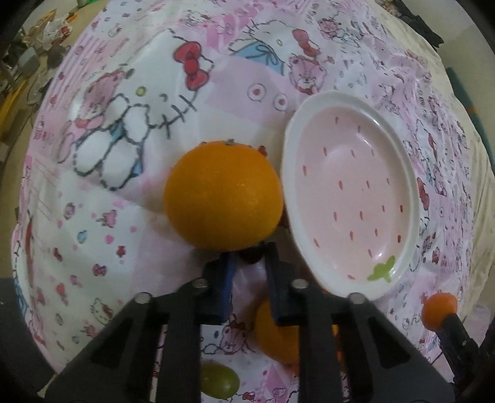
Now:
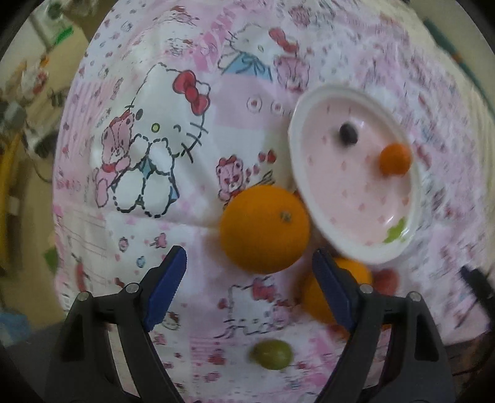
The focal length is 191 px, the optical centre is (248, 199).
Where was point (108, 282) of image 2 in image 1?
[47, 250]
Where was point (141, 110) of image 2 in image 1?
[132, 70]
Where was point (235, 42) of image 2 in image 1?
[255, 31]
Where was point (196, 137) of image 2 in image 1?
[181, 112]
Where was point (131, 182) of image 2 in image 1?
[97, 144]
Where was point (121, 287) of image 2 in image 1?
[57, 260]
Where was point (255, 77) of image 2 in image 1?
[265, 66]
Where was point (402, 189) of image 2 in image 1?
[398, 224]
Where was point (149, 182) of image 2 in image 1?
[115, 148]
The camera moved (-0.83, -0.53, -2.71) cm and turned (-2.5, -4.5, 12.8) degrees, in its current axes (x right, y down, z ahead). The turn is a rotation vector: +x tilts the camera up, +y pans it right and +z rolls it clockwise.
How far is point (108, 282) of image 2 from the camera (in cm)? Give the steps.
Same point in image 1: (47, 250)
Lens distortion: too large to triangulate
Depth ~ 10.7 cm
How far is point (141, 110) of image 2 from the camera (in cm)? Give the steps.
Same point in image 1: (132, 70)
Lens distortion: too large to triangulate
Depth ~ 12.7 cm
